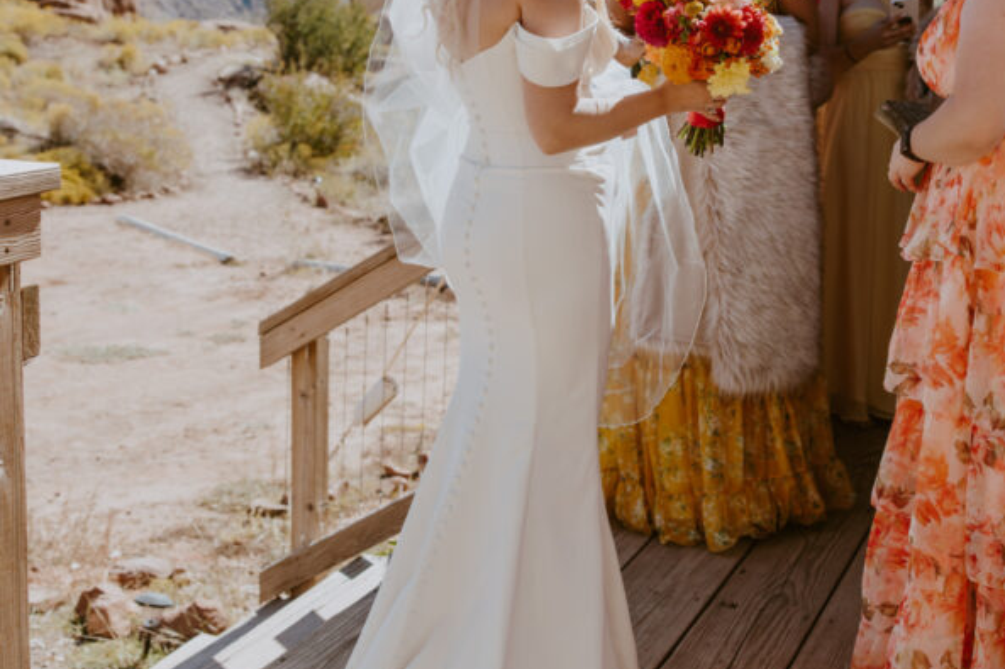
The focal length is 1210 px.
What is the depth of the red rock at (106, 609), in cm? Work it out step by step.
Edges: (73, 615), (139, 615)
Real size ≈ 28.4 cm
Apparent size = 139 - 73 = 66 px
Distance = focal length × real size / apparent size = 1210 × 28.4 / 66 = 520.7 cm
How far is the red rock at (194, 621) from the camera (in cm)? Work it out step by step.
Edges: (152, 628), (224, 614)
Real size ≈ 31.3 cm
Apparent size = √((224 - 152)² + (628 - 614)²) = 73 px
Distance = focal length × real size / apparent size = 1210 × 31.3 / 73 = 518.8 cm
